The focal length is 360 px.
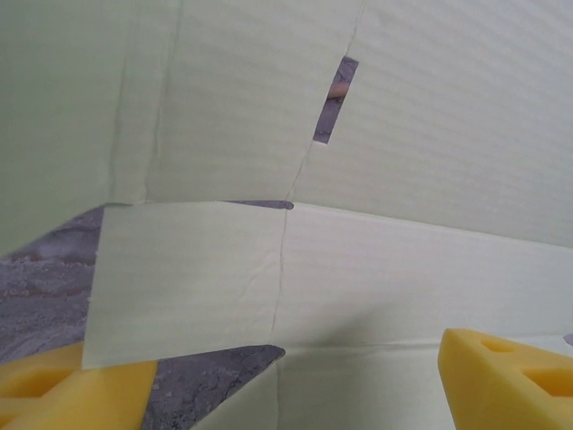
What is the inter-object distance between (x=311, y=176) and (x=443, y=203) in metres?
0.050

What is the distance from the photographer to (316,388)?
10.8 cm

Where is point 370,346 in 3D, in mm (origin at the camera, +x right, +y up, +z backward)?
(28, -43, -116)

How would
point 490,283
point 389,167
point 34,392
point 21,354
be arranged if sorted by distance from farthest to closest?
point 21,354
point 490,283
point 389,167
point 34,392

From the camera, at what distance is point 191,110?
0.072 metres

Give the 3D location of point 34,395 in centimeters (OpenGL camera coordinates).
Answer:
(-5.0, -3.6, -7.1)

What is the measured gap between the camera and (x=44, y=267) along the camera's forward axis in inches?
7.01

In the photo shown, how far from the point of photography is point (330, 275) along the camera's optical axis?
10.3cm

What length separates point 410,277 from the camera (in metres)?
0.117

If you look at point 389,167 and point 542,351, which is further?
point 389,167

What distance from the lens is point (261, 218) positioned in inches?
3.55

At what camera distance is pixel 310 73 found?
0.078 metres

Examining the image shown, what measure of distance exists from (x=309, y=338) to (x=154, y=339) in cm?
4.6

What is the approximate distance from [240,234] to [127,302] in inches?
1.14

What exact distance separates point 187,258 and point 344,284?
1.89 inches

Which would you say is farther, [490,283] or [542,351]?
[490,283]

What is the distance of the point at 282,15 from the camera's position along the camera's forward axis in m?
0.070

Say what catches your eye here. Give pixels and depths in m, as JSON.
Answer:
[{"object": "card", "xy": [378, 270], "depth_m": 0.111}]
